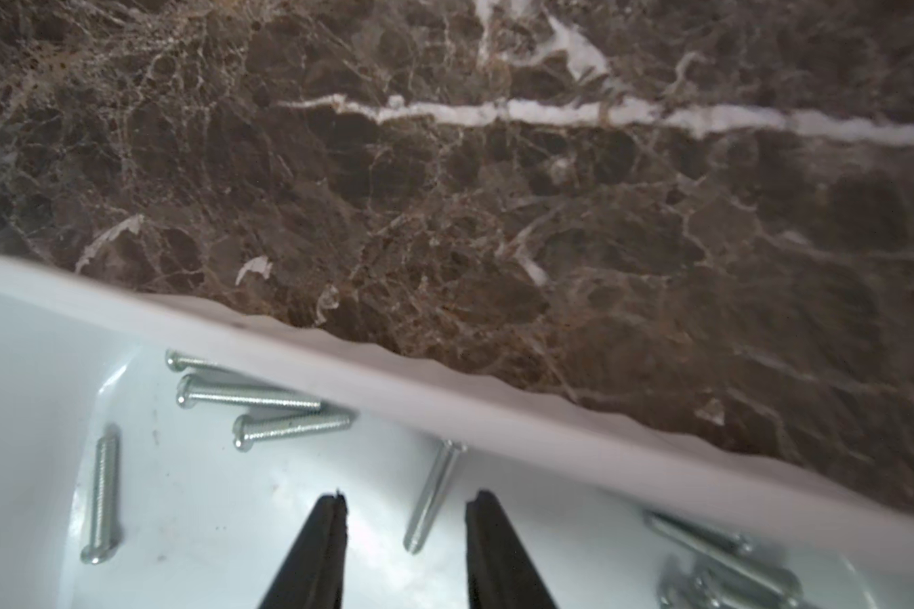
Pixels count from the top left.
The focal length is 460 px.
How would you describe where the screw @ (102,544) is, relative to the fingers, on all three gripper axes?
left by 9.1 centimeters; down by 4.6 centimeters; forward by 2.6 centimeters
